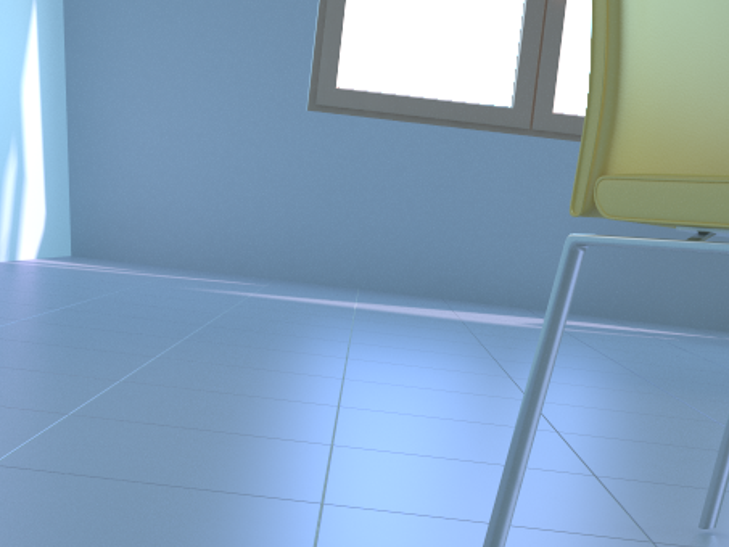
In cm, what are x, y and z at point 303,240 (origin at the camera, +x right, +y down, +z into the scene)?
(-26, -14, 596)

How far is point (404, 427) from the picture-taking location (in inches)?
84.3

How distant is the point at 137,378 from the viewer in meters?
2.34

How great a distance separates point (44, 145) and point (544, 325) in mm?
4455

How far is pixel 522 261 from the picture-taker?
5956mm

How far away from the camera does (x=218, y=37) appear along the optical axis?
233 inches

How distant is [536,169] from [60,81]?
6.53 ft

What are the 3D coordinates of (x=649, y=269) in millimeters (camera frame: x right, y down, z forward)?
(1185, -16, 5957)

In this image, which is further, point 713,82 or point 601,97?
point 713,82

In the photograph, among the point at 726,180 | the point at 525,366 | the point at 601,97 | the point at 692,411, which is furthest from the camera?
the point at 525,366

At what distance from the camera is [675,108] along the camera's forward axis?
137 cm

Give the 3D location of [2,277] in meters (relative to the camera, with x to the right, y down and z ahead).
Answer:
(-1.09, 0.01, 4.27)

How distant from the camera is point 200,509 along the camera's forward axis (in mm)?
1413

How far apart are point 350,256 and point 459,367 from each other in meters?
2.84

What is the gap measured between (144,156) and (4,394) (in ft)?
13.2

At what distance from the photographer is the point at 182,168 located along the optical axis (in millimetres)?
5948

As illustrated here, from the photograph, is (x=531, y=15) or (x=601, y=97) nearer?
(x=601, y=97)

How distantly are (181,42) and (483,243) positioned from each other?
1506 millimetres

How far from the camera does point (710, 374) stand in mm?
3754

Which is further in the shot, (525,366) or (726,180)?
(525,366)

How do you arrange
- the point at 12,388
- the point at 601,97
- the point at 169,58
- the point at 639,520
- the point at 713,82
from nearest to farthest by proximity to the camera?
1. the point at 601,97
2. the point at 713,82
3. the point at 639,520
4. the point at 12,388
5. the point at 169,58

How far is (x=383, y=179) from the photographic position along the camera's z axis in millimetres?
5948

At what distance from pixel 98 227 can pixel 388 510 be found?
15.1 ft
